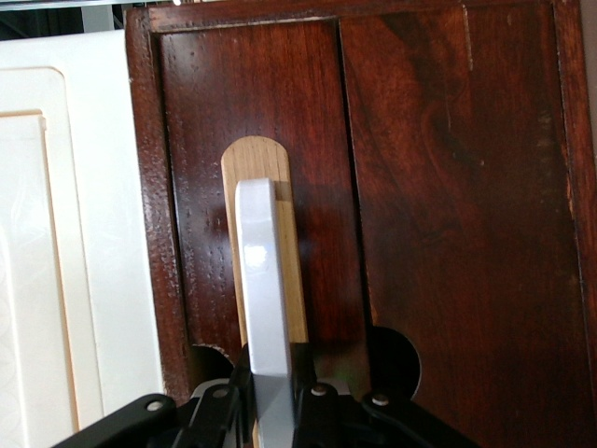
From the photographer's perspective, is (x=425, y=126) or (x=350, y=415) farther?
(x=425, y=126)

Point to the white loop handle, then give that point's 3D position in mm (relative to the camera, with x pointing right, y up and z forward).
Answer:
[262, 298], at (-14, -25, 131)

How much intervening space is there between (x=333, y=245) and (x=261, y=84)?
0.077 m

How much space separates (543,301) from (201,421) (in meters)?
0.153

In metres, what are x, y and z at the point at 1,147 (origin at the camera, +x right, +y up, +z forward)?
(-0.132, 0.036, 0.158)

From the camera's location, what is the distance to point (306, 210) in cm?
16.0

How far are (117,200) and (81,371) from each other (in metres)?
0.079

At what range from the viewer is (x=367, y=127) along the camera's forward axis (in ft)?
0.521

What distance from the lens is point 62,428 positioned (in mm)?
163

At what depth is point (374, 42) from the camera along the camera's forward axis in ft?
0.518

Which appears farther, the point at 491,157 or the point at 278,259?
the point at 491,157

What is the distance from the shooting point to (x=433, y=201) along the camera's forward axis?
0.161 m

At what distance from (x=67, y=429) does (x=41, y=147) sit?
0.417 ft

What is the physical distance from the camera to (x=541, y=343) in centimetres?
16.3

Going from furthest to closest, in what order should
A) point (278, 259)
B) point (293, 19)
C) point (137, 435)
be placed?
point (293, 19) → point (278, 259) → point (137, 435)

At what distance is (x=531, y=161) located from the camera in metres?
0.161

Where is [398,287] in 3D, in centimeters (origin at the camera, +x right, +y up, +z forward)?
(4.3, -2.6, 16.1)

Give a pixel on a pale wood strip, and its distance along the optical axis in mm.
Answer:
(289, 252), 153 mm

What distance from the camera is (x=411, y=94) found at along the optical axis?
0.159 metres
